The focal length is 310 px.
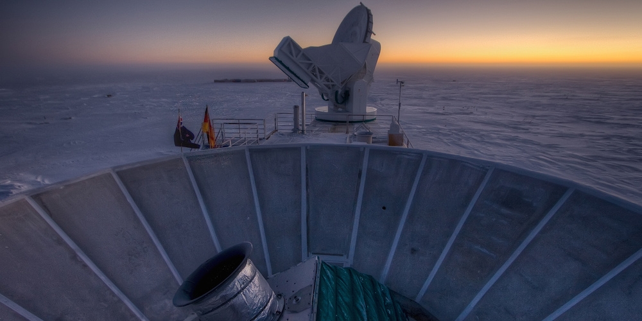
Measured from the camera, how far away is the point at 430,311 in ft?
18.5

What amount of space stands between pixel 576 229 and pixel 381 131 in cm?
1536

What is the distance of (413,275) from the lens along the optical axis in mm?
6035

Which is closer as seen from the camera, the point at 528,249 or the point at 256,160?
the point at 528,249

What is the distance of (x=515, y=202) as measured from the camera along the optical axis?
5.78m

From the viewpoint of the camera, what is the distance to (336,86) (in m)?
21.5

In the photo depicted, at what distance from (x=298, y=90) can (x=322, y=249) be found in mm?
71779

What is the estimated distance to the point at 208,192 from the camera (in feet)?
21.8

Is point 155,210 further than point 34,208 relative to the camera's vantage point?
Yes

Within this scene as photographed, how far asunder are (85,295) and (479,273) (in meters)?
6.47

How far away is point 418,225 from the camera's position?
6430 mm

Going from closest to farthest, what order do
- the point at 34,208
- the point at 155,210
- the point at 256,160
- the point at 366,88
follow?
the point at 34,208
the point at 155,210
the point at 256,160
the point at 366,88

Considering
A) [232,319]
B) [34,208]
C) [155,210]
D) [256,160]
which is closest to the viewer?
[232,319]

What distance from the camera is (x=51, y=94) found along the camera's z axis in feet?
223

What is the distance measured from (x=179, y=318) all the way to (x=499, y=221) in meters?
5.96

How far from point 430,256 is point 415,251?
29cm

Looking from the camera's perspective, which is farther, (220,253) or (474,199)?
(474,199)

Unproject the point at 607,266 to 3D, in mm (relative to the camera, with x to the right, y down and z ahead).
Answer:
(4170, 1540, 4480)

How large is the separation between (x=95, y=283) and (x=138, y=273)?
0.62m

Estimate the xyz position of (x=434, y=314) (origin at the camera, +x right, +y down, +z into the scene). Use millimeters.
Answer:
(2069, 2791, 5578)

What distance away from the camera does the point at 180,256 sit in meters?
5.86

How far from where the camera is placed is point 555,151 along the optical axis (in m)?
26.0

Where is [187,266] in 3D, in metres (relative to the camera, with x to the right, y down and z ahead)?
(-2.55, 2.01, 5.85)
